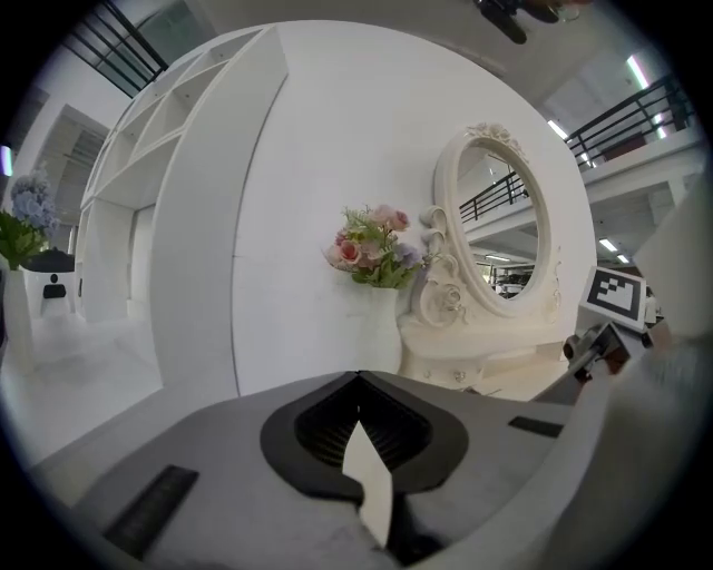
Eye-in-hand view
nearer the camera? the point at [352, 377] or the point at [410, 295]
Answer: The point at [352, 377].
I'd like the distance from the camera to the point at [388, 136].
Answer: 42.2 cm.
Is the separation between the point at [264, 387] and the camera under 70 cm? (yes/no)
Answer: Yes.
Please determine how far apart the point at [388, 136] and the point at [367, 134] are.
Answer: 6.7 cm.
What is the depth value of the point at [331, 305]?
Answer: 43.7 cm.
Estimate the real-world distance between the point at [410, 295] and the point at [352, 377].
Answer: 37.7 cm.
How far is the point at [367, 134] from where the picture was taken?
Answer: 42.0 cm.
